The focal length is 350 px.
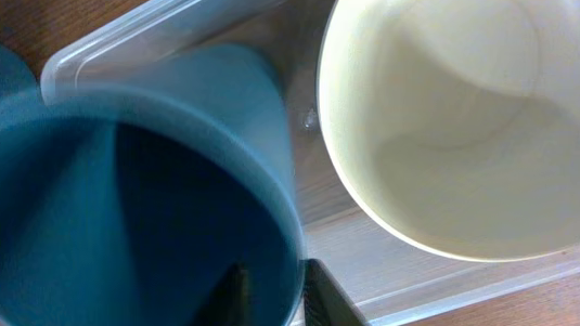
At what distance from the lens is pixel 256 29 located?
229mm

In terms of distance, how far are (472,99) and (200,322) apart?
0.21 meters

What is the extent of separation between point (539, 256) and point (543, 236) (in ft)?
0.04

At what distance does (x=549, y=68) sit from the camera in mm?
200

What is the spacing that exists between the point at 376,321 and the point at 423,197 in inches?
6.22

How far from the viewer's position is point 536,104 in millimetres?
207

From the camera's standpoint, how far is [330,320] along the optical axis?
0.07m

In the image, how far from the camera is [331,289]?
7.9 centimetres

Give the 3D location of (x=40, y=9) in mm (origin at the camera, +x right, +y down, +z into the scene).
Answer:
(-169, -105, 229)

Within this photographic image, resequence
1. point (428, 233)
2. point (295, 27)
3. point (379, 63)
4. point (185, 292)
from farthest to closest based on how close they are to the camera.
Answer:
point (295, 27)
point (379, 63)
point (428, 233)
point (185, 292)

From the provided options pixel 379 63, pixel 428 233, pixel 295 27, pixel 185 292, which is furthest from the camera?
pixel 295 27

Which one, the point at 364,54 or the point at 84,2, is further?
the point at 84,2

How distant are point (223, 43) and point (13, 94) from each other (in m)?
0.14

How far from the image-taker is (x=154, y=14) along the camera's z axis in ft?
0.45

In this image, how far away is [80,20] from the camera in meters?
0.23

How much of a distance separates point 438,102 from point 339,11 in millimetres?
104

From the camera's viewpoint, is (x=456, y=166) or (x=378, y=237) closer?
(x=456, y=166)

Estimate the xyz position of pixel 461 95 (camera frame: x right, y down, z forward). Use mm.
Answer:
(103, -40, 212)

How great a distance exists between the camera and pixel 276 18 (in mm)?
226

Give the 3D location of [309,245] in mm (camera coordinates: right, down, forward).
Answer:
(15, 66, 284)

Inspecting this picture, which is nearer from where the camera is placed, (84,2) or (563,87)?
(563,87)

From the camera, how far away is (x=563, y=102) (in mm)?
200

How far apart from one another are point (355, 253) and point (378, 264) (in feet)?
0.07
